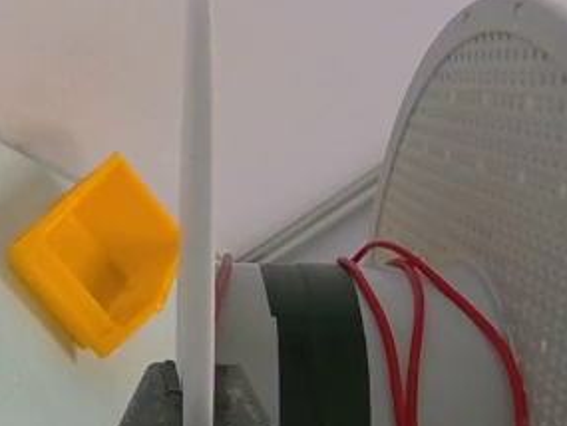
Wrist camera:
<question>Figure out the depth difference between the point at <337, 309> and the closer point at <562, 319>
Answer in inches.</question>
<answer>1.1</answer>
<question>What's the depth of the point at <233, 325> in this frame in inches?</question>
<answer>6.5</answer>
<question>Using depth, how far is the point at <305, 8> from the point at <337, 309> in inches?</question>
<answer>27.9</answer>
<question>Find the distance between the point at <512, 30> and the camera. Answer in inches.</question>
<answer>6.9</answer>
